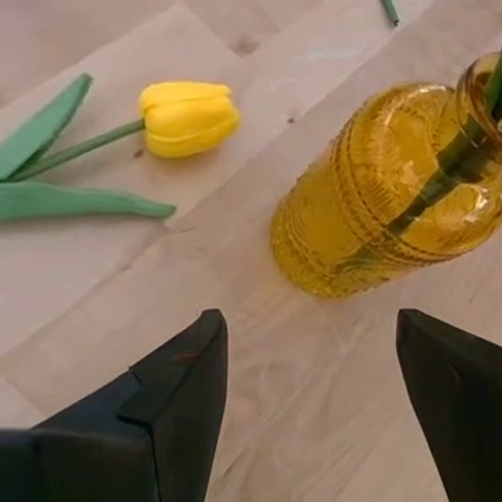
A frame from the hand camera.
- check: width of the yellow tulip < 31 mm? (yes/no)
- No.
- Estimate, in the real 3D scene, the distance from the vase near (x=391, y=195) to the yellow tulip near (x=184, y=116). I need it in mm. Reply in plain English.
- The distance separating the vase and the yellow tulip is roughly 103 mm.
